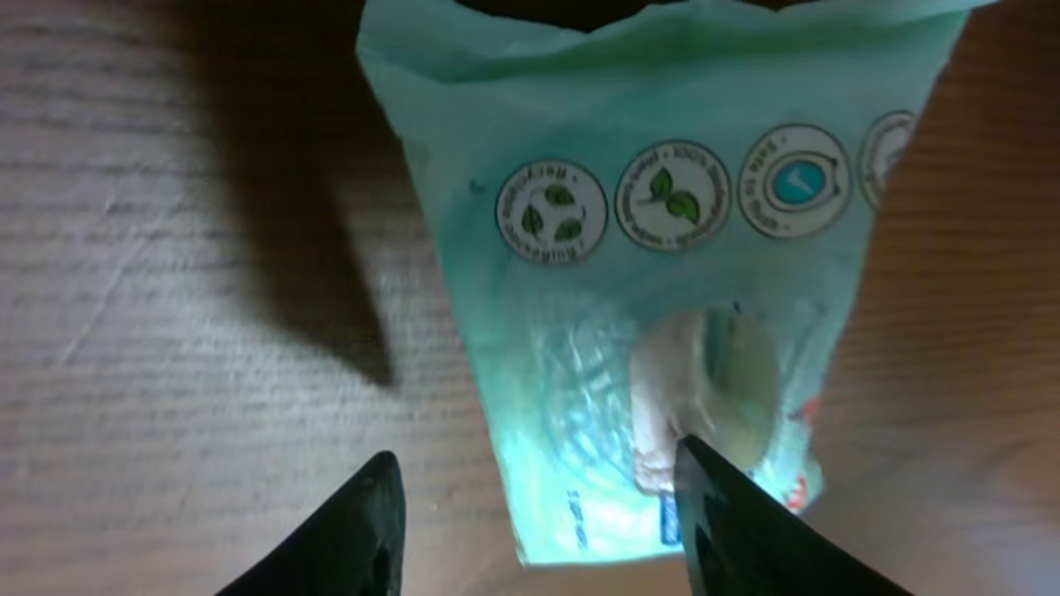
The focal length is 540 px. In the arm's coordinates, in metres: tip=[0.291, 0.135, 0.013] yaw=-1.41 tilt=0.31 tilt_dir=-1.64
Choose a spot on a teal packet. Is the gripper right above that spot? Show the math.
Teal packet: pixel (653, 156)
Spot straight below the gripper: (499, 427)
Gap right in the image: about 0.026 m
Gap up in the image: about 0.055 m
Image right, in the arm's axes = (cos(yaw), sin(yaw)) = (cos(-1.41), sin(-1.41)) = (0.160, -0.987)
Image up, in the arm's axes = (-sin(yaw), cos(yaw)) = (0.987, 0.160)
Move = gap right * image right + gap up * image up = 0.026 * (0.160, -0.987) + 0.055 * (0.987, 0.160) = (0.058, -0.017) m
Target = tip + move = (0.291, 0.135) + (0.058, -0.017) = (0.349, 0.118) m
Distance to move = sqrt(0.058^2 + (-0.017)^2) = 0.060 m
Lined up (within 0.02 m)? 0.060 >= 0.02, so no
